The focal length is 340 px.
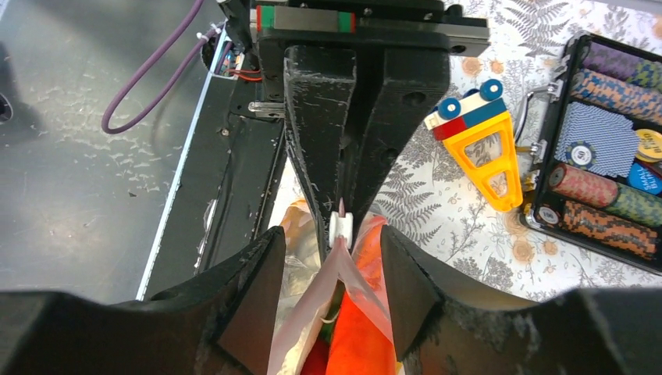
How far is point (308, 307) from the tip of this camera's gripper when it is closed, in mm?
37

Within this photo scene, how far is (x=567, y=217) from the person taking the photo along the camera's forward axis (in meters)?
0.428

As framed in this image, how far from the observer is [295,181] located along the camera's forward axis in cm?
47.6

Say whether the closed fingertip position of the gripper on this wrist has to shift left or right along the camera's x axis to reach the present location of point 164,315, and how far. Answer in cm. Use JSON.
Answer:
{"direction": "left", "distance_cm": 2.2}

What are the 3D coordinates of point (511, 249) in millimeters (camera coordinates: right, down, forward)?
(244, 80, 462)

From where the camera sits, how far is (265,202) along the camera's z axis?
1.543 feet

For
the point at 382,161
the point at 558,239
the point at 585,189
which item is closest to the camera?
the point at 382,161

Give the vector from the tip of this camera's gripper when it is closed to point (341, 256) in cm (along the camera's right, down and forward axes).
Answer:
(0.4, 1.1, 0.3)

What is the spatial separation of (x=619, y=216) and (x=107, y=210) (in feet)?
2.276

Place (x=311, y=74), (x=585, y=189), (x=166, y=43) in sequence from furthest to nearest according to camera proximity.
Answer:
(x=166, y=43) → (x=585, y=189) → (x=311, y=74)

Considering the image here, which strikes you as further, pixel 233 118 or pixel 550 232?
pixel 233 118

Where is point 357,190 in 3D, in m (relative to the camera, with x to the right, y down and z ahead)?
(0.010, 0.000, 0.149)

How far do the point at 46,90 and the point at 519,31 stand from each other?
0.723m

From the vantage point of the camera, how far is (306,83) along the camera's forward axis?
0.102 meters

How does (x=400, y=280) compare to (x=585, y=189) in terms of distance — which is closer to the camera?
(x=400, y=280)

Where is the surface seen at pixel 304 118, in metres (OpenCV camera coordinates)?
(-0.010, -0.025, 0.118)

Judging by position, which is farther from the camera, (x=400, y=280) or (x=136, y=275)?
(x=136, y=275)

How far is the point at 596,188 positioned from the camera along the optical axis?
43.0 centimetres

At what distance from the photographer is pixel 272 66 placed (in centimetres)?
11.5

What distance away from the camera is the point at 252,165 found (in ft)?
1.567

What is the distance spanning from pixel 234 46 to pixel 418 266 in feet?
1.695

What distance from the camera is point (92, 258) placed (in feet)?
1.483

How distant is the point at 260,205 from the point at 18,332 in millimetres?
444

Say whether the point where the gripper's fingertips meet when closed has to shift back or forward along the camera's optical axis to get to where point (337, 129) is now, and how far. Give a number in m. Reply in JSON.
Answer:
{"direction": "back", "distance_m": 0.026}

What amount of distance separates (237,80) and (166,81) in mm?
107

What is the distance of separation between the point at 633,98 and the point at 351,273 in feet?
1.728

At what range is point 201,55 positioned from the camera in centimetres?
50.7
